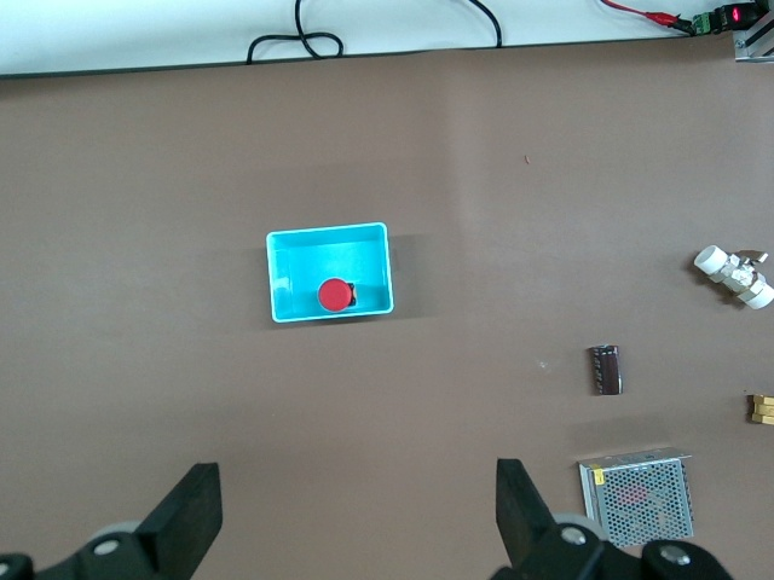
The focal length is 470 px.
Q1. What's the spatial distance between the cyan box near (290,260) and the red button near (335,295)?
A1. approximately 11.9 centimeters

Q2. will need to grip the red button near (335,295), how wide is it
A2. approximately 4.2 centimeters

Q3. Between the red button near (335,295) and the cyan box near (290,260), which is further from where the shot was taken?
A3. the cyan box

